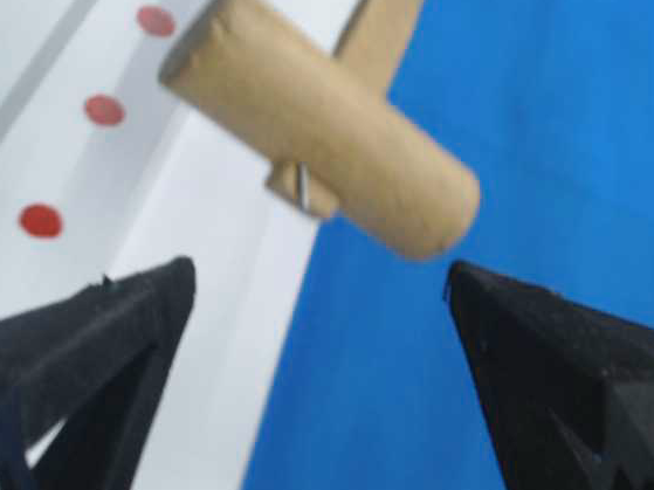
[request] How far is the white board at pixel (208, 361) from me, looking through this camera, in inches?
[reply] It's 12.4 inches away.
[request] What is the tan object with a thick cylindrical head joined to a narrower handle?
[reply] It looks like a wooden mallet.
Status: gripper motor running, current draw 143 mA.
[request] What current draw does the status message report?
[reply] 143 mA
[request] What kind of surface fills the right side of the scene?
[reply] It is a plain, bright blue surface.
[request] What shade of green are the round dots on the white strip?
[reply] Red
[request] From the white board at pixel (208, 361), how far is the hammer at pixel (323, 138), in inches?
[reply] My estimate is 7.1 inches.
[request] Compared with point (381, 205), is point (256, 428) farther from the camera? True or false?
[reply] true
